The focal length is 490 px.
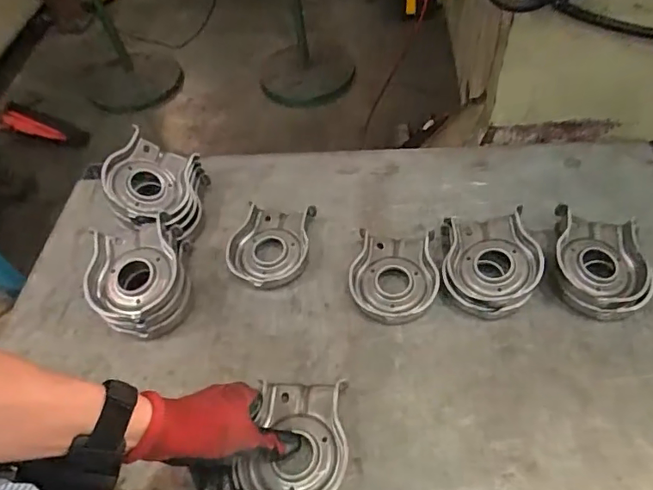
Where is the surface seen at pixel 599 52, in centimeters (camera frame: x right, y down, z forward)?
(38.1, -26.7, 66.8)

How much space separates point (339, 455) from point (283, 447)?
5.4cm

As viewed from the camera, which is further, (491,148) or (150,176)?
(491,148)

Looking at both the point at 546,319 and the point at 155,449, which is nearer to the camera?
the point at 155,449

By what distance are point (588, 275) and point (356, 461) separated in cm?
32.9

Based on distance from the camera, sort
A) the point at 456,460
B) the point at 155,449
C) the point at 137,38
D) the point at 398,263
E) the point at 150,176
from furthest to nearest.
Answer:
the point at 137,38 → the point at 150,176 → the point at 398,263 → the point at 456,460 → the point at 155,449

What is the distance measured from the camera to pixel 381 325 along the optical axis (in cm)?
55.5

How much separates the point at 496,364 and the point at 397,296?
0.13 metres

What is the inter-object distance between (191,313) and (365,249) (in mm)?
224

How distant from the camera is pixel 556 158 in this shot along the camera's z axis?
70.3 cm

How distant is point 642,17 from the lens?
2.025ft

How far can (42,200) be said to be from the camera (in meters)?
2.03

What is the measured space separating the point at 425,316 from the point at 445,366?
6.4 centimetres

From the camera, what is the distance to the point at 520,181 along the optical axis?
2.250 feet

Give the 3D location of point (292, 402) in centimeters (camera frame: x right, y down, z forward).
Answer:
(-3.4, 16.3, 50.2)

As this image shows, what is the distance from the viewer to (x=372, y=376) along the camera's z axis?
52.4 cm

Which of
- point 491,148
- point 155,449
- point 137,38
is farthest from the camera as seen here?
point 137,38

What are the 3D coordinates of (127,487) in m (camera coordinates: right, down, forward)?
(-0.192, 0.235, 0.475)

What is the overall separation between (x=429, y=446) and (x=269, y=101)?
2.28 meters

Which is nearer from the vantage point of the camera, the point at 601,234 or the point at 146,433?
the point at 146,433

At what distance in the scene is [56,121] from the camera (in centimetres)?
214.3

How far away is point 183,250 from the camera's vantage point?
0.63 metres

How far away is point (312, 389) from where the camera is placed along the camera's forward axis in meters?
0.51
